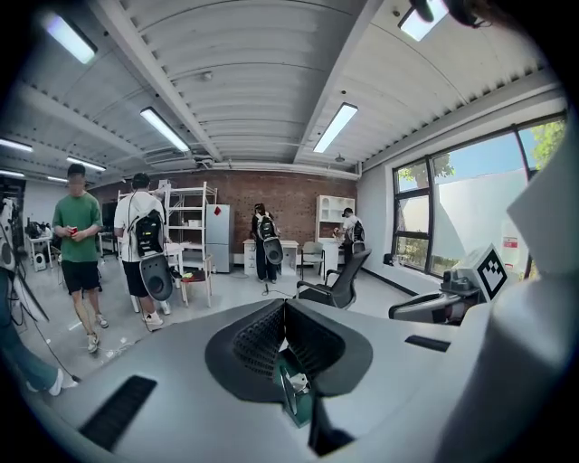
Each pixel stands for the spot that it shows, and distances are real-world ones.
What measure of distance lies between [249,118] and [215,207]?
1785mm

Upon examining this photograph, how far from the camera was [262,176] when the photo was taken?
328.1 centimetres

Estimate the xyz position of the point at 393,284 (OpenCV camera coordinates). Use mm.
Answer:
(2156, 1077, 2228)

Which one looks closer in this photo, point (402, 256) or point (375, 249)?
point (402, 256)

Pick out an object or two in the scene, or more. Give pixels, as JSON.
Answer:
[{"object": "container", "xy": [298, 410]}]

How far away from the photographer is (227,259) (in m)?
2.732

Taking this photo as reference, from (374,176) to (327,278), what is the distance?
2903 millimetres

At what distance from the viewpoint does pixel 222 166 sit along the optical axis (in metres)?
2.855

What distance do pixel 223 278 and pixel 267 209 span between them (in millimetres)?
1898

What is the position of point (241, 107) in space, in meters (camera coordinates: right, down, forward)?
(-0.656, -1.824, 1.539)

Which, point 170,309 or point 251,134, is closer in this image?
point 170,309

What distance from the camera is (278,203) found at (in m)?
3.377

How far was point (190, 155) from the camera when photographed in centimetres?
247.1

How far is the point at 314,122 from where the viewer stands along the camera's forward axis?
5.452ft

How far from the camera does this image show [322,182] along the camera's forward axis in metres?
3.479

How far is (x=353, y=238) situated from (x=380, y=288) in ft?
3.691

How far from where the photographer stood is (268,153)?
10.019 feet

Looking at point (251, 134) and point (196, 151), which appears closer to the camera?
point (251, 134)
